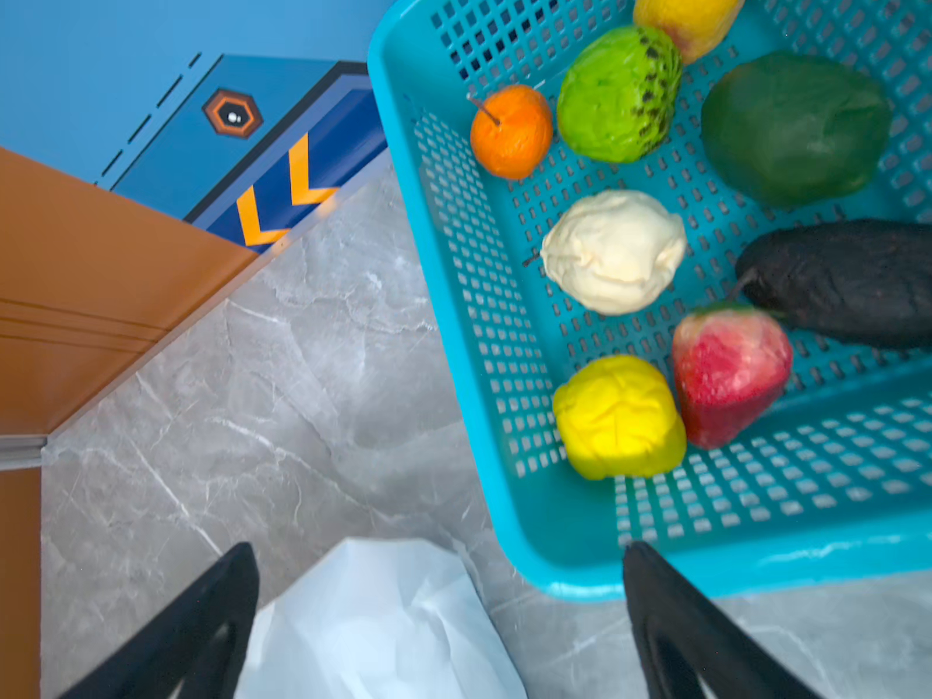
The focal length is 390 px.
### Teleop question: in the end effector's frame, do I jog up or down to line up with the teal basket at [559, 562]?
down

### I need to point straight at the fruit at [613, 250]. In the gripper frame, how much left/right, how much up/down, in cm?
right 9.7; up 3.1

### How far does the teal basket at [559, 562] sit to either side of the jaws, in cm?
right 5.4

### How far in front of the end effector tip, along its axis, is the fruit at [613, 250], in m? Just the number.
0.150

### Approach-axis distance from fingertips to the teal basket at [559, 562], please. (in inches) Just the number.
2.0

